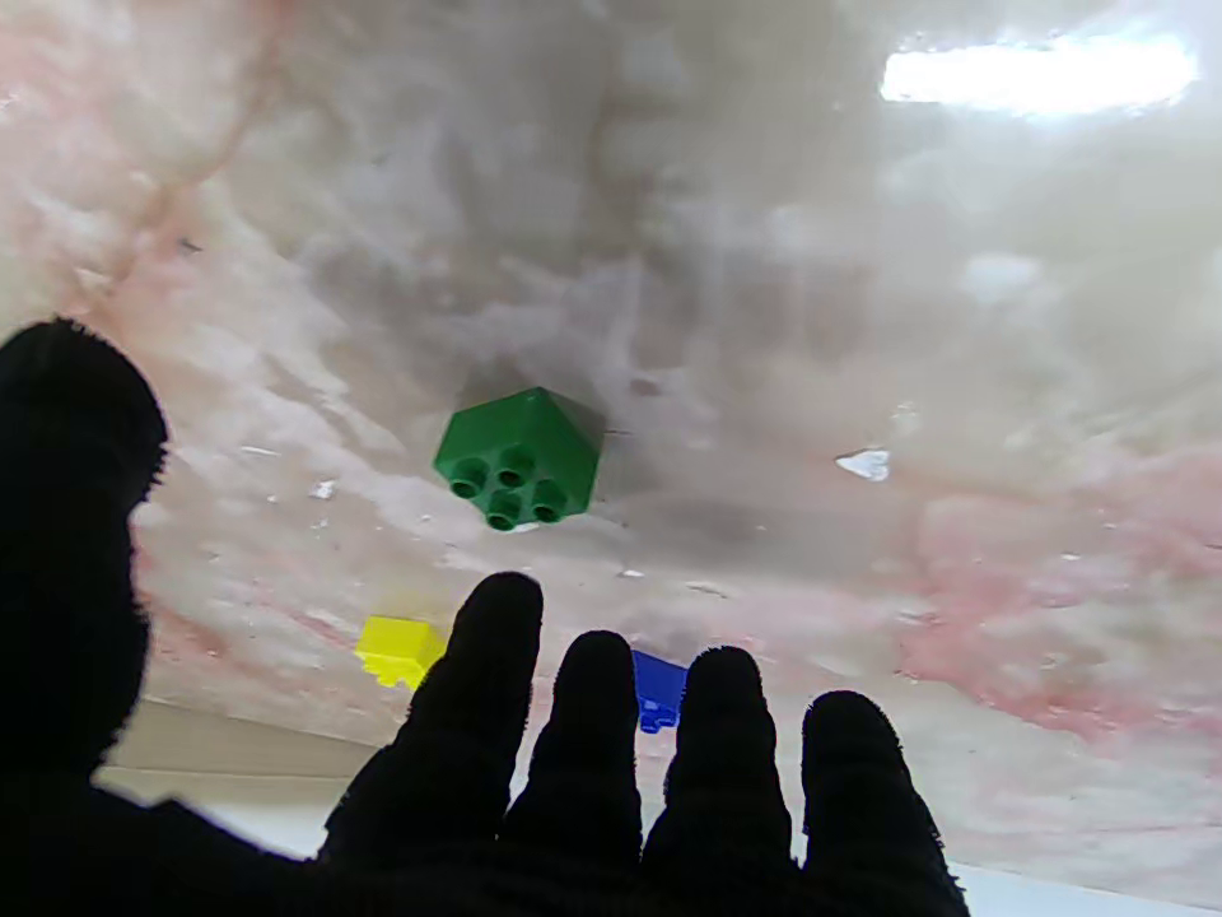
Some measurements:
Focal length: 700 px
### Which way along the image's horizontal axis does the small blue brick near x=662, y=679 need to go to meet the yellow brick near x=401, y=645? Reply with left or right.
left

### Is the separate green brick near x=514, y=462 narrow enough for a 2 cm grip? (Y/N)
N

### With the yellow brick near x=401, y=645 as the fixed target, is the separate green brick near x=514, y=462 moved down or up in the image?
down

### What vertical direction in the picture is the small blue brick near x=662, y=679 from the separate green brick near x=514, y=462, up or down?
down

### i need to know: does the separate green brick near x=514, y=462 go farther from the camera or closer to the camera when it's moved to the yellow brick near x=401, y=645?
farther

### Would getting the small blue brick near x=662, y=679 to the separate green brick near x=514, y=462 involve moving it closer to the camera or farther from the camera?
closer

